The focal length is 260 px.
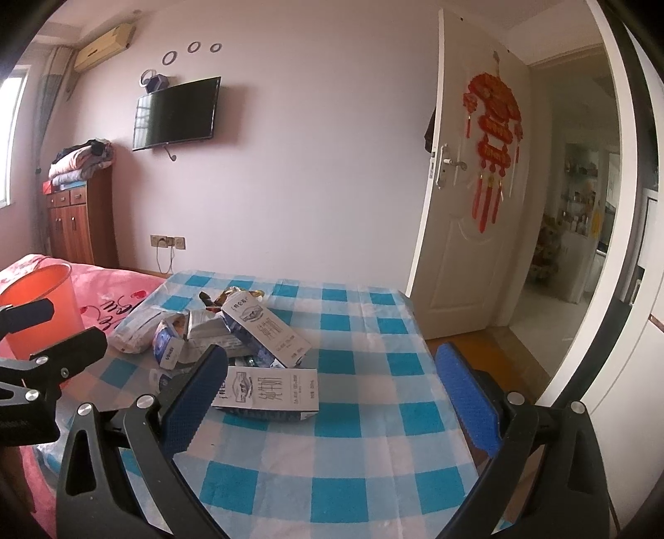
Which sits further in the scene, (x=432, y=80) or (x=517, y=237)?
(x=517, y=237)

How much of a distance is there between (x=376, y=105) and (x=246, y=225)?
1.11 metres

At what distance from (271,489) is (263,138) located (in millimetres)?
1601

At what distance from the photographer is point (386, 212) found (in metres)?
1.51

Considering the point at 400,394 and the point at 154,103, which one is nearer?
the point at 400,394

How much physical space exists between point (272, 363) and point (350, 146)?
4.495ft

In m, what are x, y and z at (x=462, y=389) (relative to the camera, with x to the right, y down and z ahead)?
(0.049, 0.044, 0.082)

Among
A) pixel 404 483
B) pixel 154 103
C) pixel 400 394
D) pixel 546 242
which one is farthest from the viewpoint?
pixel 546 242

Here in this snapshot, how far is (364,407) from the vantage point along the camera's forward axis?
0.30 metres

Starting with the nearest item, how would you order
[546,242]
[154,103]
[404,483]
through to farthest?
[404,483] → [154,103] → [546,242]

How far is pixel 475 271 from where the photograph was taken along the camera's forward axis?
4.360 feet

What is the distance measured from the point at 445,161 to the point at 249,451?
1217mm

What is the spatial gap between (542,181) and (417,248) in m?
1.13

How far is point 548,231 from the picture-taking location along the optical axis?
247.4cm

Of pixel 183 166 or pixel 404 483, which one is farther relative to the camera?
pixel 183 166

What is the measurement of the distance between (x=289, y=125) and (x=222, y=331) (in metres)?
1.38

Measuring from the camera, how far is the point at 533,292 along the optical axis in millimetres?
2417

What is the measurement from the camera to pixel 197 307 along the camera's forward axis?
469mm

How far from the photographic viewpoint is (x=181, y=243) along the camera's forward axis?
1.60m

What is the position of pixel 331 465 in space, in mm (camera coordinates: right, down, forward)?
(-4, 209, 222)

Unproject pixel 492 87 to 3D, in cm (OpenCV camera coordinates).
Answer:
(84.6, -100.4, 89.3)

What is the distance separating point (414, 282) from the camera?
48.46 inches

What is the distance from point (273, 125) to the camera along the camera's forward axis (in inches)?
51.61
